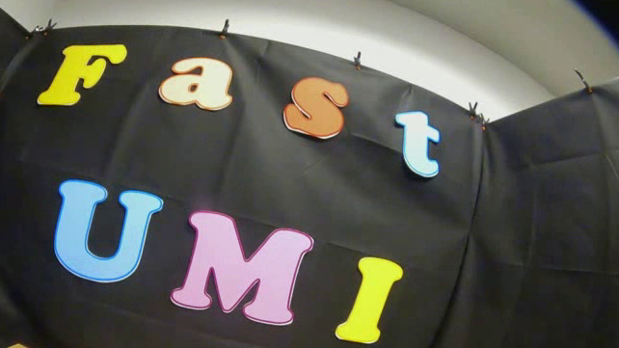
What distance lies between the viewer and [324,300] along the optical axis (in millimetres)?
803

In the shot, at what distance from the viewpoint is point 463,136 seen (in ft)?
3.661

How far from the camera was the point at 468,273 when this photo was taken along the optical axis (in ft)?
3.094

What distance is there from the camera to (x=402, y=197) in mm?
961

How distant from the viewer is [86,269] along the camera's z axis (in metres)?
0.656

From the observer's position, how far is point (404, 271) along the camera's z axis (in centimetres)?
89.3

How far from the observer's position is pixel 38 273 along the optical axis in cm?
60.9

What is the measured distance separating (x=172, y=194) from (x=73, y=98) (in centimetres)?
54.7

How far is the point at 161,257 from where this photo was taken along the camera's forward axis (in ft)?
2.373

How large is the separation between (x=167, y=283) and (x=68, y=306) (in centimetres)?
31.6

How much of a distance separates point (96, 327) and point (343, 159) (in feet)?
2.965

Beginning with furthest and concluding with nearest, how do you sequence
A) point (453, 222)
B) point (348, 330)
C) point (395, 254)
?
point (453, 222) > point (395, 254) > point (348, 330)

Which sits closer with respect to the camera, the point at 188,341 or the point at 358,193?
the point at 188,341

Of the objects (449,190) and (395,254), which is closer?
(395,254)

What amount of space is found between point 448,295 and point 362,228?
42.1 centimetres

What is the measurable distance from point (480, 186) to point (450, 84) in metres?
0.545

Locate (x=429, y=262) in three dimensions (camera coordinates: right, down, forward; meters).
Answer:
(0.397, 0.294, 0.927)

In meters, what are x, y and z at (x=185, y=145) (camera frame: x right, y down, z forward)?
(-0.339, -0.104, 0.841)

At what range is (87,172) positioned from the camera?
0.744 m

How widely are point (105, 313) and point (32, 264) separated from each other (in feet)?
0.971

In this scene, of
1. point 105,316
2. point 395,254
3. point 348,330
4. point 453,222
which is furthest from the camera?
point 453,222

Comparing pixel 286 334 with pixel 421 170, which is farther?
pixel 421 170

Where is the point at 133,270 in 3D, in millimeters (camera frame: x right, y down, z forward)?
(-455, 277, 692)
